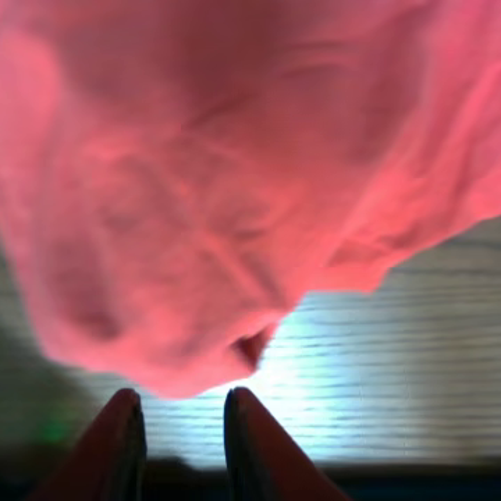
- Can you confirm the jaws are lined up with the coral cloth seen at 226,150 to within 50 mm?
- Yes
- How far ahead of the fingertips is the coral cloth seen at 226,150, measured along the gripper's pointing direction? Tell me briefly.
- 132 mm or so.
